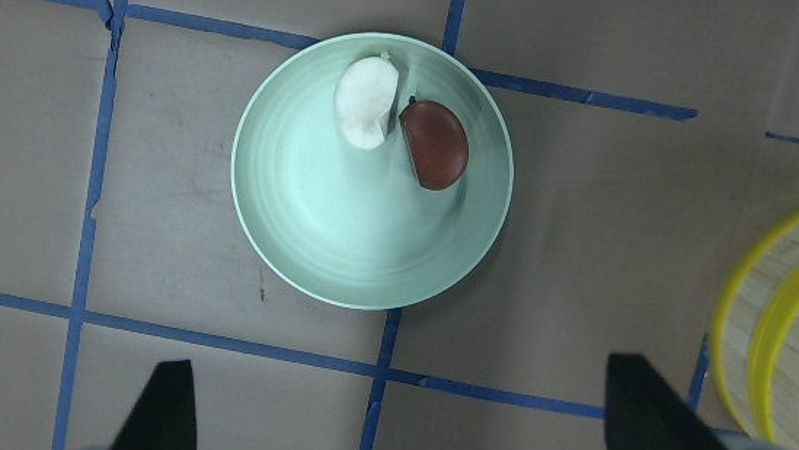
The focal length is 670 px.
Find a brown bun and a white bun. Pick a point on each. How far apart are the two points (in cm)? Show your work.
Brown bun: pixel (437, 146), depth ≈ 45.9 cm
White bun: pixel (367, 102), depth ≈ 45.8 cm
Difference in the image plane ≈ 5.6 cm
Depth difference = 45.9 - 45.8 = 0.1 cm
Distance = sqrt(difference in the image plane^2 + depth difference^2) = sqrt(5.6^2 + 0.1^2) = 5.6 cm
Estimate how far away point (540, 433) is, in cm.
53.3
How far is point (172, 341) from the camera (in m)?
0.53
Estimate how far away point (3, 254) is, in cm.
52.2
